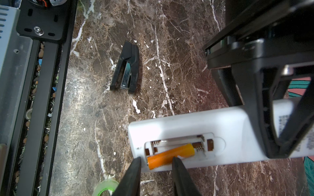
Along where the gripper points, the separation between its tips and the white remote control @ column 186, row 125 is 1.4cm.
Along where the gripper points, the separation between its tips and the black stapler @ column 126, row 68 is 17.3cm.
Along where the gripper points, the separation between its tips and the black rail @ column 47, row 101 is 12.0cm.
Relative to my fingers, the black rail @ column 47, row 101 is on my left.
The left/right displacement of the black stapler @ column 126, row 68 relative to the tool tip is 5.8cm left.
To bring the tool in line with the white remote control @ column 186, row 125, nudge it right.
